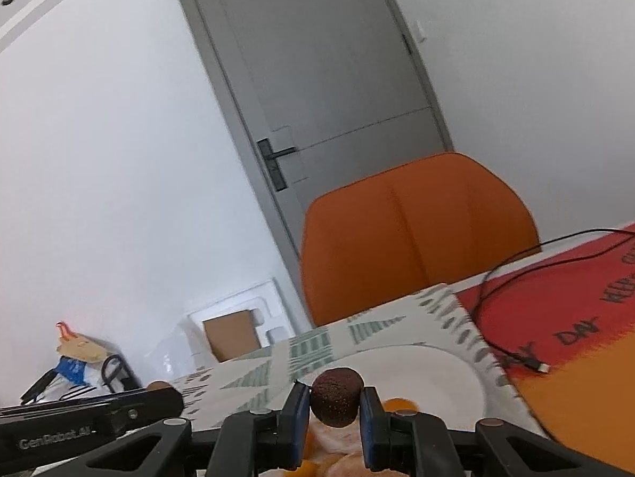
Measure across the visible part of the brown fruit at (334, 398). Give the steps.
Physical size ≈ 2.0 cm
Endpoints: (328, 426), (341, 368)
Size in the image = √((341 - 328)² + (426 - 368)²) = 59 px
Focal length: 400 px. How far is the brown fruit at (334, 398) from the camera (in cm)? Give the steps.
Depth = focal length × physical size / size in the image = 400 × 2.0 / 59 = 13.6 cm
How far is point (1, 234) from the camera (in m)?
1.61
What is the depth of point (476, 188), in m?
0.74
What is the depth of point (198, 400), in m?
0.50
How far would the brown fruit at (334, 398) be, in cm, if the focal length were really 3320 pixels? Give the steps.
Depth = focal length × physical size / size in the image = 3320 × 2.0 / 59 = 112.5 cm
